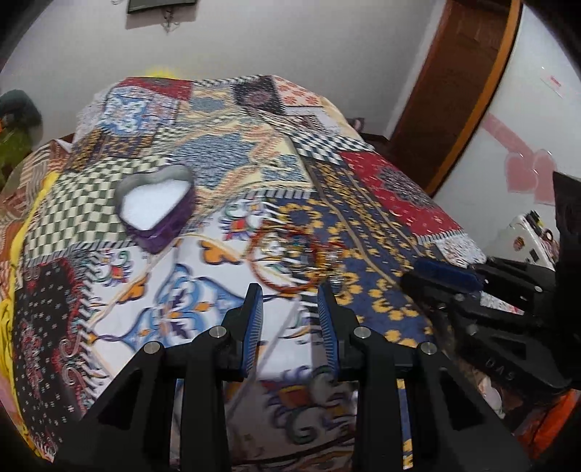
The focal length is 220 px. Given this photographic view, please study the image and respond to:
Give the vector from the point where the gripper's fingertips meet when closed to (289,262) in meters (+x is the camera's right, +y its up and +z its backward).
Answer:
(-0.001, 0.012, -0.042)

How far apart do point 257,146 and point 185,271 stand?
0.210m

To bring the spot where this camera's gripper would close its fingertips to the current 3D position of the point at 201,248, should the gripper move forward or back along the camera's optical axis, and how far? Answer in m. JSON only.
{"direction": "forward", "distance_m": 0.039}

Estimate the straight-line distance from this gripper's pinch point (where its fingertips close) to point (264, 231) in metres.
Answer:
0.072

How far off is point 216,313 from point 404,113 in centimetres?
232.0

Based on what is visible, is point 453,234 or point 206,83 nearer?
point 453,234

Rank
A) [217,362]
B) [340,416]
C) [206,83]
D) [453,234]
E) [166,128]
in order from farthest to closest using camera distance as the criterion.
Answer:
[206,83]
[166,128]
[453,234]
[340,416]
[217,362]

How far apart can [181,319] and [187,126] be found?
1.515 feet

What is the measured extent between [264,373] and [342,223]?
0.498 ft

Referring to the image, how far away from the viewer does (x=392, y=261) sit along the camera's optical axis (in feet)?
0.584

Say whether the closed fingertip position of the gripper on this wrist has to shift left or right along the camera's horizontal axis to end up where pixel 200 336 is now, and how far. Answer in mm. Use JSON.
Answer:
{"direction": "left", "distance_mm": 35}

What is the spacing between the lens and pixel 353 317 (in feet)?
0.288

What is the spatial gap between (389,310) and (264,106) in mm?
654

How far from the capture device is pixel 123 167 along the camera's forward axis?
257 millimetres

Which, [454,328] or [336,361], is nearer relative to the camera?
[336,361]

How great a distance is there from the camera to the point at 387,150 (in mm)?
2023

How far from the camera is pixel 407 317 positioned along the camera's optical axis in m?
0.130

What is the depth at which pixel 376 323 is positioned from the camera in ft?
0.430

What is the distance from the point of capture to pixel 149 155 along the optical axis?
285 mm

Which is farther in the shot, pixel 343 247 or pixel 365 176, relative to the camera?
pixel 365 176

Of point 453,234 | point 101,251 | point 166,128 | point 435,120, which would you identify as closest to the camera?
point 101,251

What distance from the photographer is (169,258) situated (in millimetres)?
188

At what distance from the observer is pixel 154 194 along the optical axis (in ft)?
0.688

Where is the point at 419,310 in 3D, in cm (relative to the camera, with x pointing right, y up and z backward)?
(9.1, -5.4, -13.2)

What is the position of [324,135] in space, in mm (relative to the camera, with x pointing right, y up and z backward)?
(62, 179, -379)

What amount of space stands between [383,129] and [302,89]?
175.2 cm

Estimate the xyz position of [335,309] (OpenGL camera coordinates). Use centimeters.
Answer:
(2.0, -3.3, -9.3)
